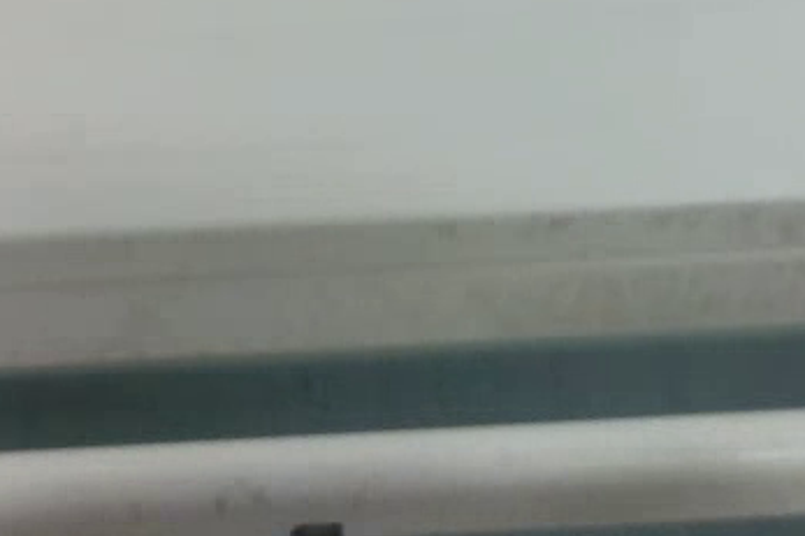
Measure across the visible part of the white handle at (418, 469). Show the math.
Real span ≈ 2.1 cm
Endpoints: (417, 432), (422, 531)
Span in the image = √((422 - 417)² + (531 - 432)²) = 99 px
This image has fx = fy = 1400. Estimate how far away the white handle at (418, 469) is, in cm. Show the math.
Distance from the camera = focal length × real span / span in the image = 1400 × 2.1 / 99 = 29.7 cm
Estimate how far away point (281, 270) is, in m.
0.302
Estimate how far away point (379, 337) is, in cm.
32.1
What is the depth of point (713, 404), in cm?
36.5
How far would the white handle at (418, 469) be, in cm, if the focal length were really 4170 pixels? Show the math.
Distance from the camera = focal length × real span / span in the image = 4170 × 2.1 / 99 = 88.5 cm
